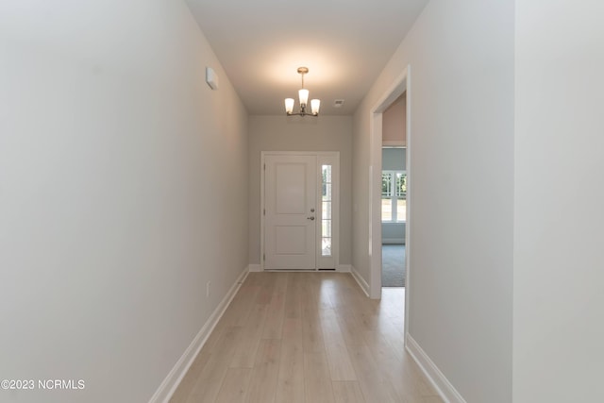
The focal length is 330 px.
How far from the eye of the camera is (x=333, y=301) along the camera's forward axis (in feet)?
12.7

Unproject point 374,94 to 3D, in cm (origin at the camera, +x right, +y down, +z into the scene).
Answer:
(87, -129, 392)

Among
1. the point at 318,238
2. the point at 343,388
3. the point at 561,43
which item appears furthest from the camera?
the point at 318,238

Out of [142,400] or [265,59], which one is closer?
[142,400]

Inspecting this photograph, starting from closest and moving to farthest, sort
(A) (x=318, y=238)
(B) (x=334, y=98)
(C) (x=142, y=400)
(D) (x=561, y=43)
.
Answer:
(D) (x=561, y=43) → (C) (x=142, y=400) → (B) (x=334, y=98) → (A) (x=318, y=238)

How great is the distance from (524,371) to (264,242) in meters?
4.44

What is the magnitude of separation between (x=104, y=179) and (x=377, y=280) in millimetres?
3362

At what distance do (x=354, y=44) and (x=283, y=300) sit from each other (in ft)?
9.33

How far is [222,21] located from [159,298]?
210 centimetres

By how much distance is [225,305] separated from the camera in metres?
3.53

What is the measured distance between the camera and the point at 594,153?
1.25 m

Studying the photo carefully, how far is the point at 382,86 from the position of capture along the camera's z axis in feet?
11.6

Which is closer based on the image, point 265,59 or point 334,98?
point 265,59

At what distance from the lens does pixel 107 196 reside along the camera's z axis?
1.36 metres

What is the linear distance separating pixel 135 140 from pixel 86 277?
2.32 feet

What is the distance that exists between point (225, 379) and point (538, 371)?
1.75 metres

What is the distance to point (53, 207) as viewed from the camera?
3.50ft

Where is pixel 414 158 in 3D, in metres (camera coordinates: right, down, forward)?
(0.89, -0.34, 2.57)

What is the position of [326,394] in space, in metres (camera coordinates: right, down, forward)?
(0.15, 1.19, 2.01)

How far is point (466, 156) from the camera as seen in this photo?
1.76m

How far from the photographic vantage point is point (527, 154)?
1337 millimetres

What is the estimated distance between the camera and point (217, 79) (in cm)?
311
